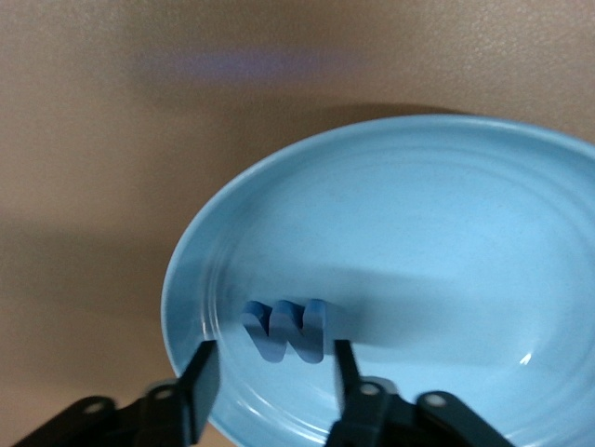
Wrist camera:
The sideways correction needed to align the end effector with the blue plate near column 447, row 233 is 6.6cm to the right.
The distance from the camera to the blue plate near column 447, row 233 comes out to 13.3cm.
